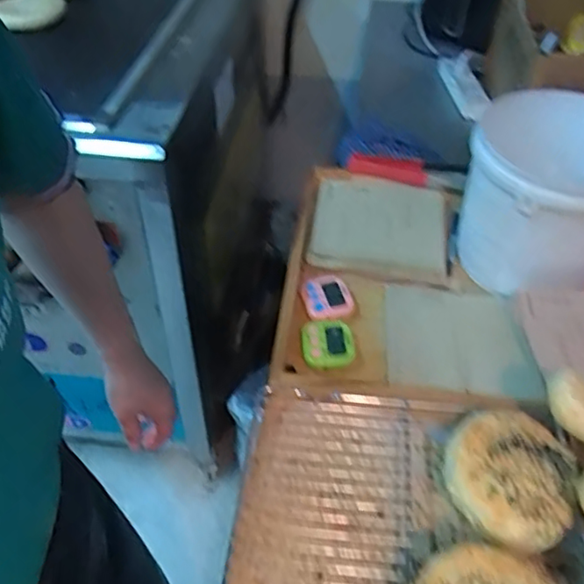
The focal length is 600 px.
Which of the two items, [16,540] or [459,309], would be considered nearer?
[16,540]

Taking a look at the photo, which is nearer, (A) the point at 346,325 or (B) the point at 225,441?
(A) the point at 346,325

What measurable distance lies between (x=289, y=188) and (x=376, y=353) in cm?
124.7

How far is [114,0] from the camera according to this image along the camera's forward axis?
1.27m

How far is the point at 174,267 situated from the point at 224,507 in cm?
72.9

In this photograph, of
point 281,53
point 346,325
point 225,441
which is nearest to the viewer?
point 346,325

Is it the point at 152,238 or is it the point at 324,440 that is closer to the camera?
the point at 324,440

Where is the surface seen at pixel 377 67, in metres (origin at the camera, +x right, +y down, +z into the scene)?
(0.218, -0.572, 1.522)

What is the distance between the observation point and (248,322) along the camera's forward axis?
157.5 cm

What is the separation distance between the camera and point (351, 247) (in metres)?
0.83

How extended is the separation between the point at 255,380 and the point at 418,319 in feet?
1.88

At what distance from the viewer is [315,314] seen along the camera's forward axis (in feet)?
2.42

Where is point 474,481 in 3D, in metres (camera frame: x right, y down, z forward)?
(0.154, 0.160, 0.502)

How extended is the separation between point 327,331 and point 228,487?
34.62 inches

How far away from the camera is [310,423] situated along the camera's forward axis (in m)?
0.58

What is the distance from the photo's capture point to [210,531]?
137.8cm

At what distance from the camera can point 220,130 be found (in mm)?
1133

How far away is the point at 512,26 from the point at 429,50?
1.255ft

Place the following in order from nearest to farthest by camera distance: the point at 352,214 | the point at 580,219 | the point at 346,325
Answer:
the point at 580,219 < the point at 346,325 < the point at 352,214

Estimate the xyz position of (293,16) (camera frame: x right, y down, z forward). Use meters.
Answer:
(0.004, -0.793, 1.715)

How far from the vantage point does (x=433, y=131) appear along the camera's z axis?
1201 millimetres

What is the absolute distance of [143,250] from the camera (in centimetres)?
94.7

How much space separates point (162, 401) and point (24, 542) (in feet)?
1.10
